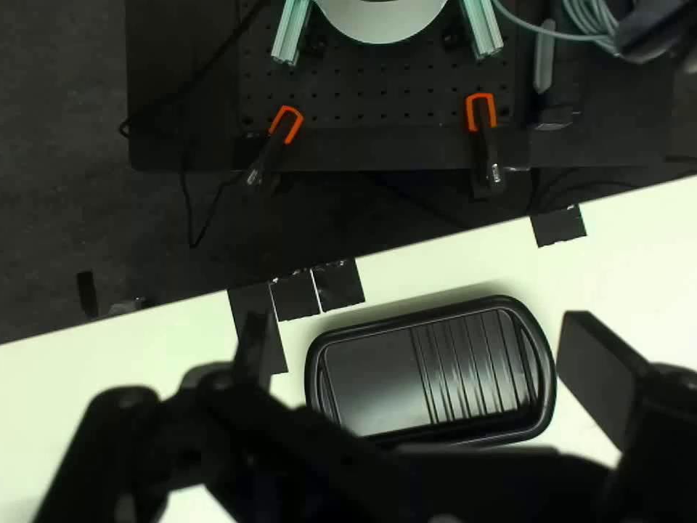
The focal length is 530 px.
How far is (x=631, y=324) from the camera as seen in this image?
58.2cm

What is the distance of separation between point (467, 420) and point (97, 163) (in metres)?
1.312

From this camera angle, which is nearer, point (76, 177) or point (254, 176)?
point (254, 176)

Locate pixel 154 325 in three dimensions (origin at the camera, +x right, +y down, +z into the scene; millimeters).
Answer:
(-233, 77, 622)

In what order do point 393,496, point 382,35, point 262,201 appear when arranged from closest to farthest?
point 393,496
point 382,35
point 262,201

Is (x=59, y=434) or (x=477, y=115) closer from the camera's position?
(x=477, y=115)

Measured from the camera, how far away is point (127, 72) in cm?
61.7

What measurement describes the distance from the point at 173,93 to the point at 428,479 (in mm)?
625

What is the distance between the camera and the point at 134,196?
1.484 meters

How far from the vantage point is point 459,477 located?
0.090 metres

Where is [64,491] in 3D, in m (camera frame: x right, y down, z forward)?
(-0.045, 0.036, 0.081)

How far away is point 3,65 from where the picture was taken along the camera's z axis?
4.873 feet

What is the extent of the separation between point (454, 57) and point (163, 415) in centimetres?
56.4

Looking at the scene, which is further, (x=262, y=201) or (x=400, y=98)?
(x=262, y=201)

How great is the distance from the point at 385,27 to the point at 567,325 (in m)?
0.478

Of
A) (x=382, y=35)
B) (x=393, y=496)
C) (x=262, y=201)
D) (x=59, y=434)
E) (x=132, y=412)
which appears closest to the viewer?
(x=393, y=496)

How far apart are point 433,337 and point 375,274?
0.094m

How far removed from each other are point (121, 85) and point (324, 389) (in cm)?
123.9

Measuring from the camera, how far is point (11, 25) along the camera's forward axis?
147.4cm

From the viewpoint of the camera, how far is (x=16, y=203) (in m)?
1.514

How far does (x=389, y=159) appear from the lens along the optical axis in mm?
612

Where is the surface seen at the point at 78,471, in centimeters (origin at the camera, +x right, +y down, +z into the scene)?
(-4.5, 3.5, 8.5)

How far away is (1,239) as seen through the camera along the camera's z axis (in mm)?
1525
